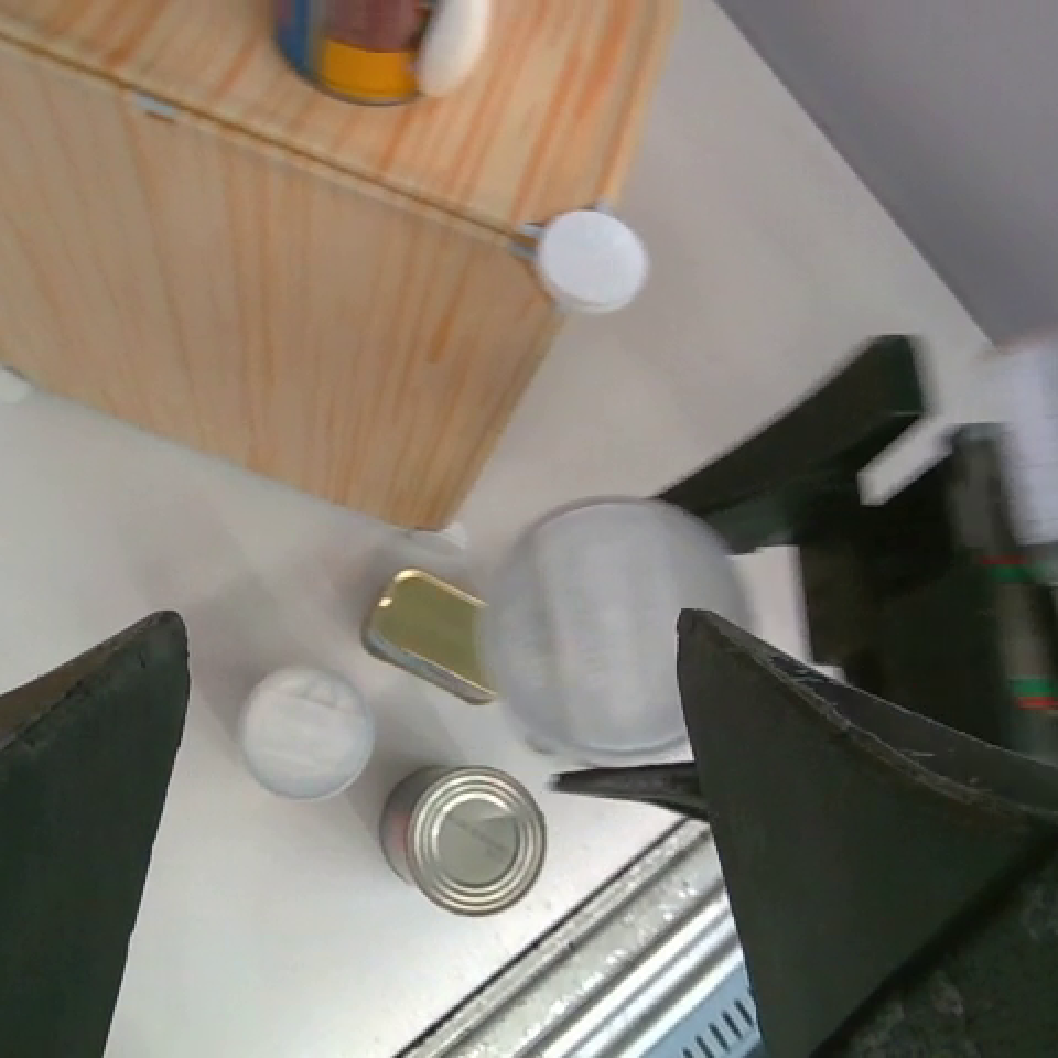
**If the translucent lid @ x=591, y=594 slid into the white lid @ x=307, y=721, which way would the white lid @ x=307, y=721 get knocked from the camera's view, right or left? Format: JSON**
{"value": "left"}

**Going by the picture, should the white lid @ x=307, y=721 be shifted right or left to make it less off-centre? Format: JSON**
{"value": "right"}

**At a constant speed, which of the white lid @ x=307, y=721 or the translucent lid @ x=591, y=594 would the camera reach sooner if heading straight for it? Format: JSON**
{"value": "the translucent lid"}

